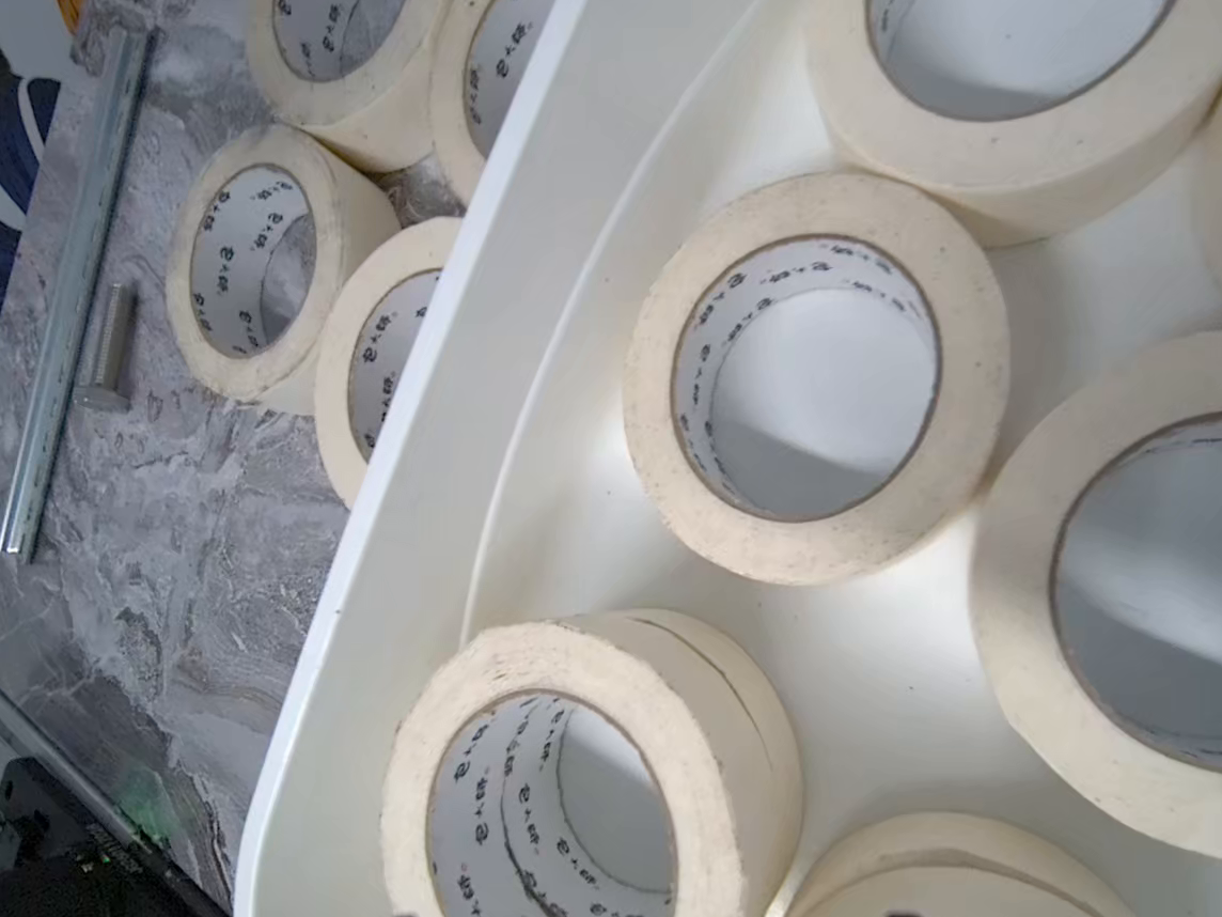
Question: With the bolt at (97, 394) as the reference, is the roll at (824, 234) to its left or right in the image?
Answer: Right.

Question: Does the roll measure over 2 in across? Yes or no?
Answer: Yes.

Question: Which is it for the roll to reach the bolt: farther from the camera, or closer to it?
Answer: Farther.

